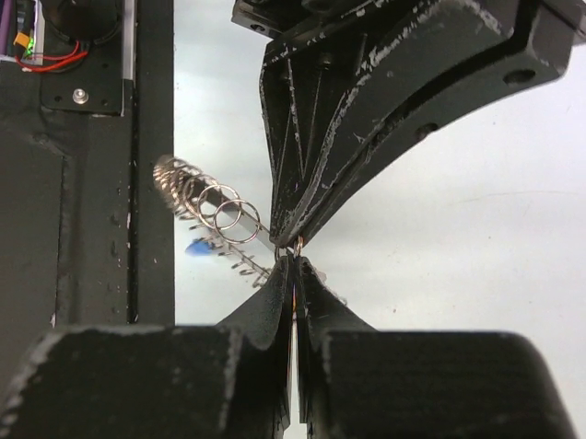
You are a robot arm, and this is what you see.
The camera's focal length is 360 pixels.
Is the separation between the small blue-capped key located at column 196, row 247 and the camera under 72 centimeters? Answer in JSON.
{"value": true}

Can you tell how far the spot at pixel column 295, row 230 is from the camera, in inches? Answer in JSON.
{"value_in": 6.2}

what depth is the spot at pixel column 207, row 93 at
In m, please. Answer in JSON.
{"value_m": 0.406}

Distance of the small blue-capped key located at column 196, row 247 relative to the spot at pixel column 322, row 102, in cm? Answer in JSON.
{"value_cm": 27.2}

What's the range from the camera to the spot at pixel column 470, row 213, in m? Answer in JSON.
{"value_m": 0.488}

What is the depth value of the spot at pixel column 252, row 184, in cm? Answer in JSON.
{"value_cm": 40.3}

